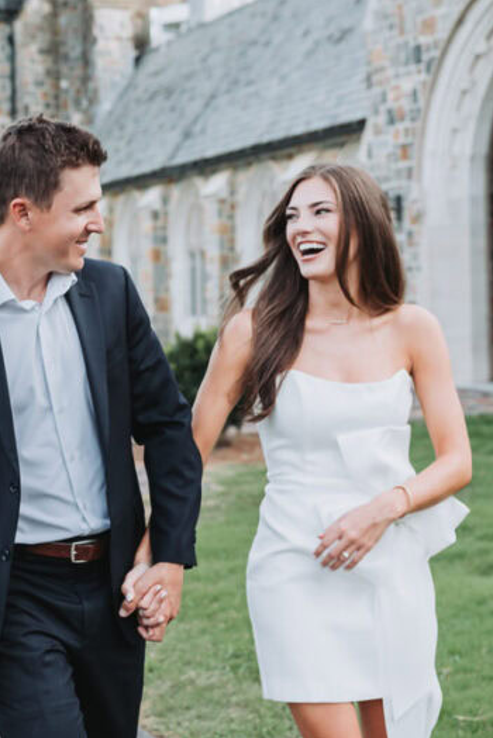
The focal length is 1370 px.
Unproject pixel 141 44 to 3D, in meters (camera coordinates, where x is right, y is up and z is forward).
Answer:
(-2.78, 8.61, 36.18)

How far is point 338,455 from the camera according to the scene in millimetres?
3210

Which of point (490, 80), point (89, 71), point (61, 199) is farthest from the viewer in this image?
point (89, 71)

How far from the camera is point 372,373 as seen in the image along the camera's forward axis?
3.27 meters

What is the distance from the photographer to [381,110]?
1895cm

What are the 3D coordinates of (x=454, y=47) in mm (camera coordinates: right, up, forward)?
(2630, 4086, 17551)

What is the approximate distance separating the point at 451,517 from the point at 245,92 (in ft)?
74.7

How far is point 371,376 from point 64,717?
105cm

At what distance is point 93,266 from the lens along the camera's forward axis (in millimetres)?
3239

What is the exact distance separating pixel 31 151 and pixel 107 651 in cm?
112

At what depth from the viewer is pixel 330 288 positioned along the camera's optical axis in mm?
3350

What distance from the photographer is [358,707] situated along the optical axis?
3377mm

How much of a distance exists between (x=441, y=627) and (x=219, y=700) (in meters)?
1.41

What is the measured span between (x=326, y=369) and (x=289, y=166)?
63.4 feet

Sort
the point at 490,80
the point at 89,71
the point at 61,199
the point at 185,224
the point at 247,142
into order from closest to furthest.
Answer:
the point at 61,199 → the point at 490,80 → the point at 247,142 → the point at 185,224 → the point at 89,71

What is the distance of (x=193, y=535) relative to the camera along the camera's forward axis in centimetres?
312

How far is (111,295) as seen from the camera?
3.20 metres

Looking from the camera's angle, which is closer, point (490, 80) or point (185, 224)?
point (490, 80)

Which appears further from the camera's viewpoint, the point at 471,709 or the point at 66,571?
the point at 471,709

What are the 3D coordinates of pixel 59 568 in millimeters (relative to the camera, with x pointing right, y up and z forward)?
(-414, -442, 3033)

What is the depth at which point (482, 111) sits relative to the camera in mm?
17679

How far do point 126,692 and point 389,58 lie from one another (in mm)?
16466

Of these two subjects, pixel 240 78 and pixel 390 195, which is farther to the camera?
pixel 240 78
